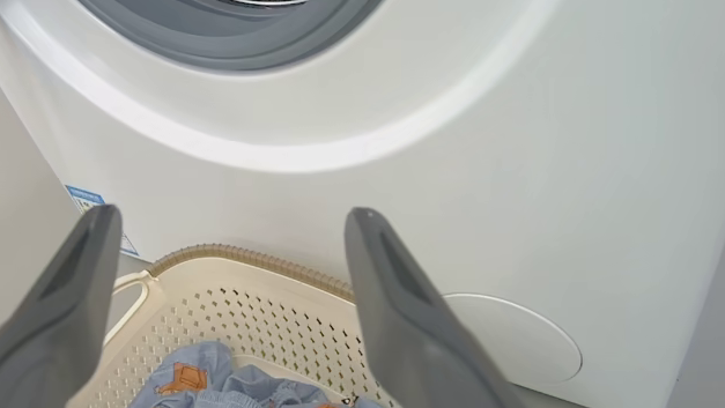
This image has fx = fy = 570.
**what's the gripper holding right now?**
it isn't holding anything, the jaws are open and empty.

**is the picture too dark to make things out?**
no, it's well lit and easy to see.

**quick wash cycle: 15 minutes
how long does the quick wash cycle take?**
it takes 15 minutes.

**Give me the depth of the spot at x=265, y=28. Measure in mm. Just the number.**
380

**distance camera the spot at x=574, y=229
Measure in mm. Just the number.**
366

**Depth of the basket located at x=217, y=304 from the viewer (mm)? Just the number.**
535

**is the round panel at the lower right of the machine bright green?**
no, it's white

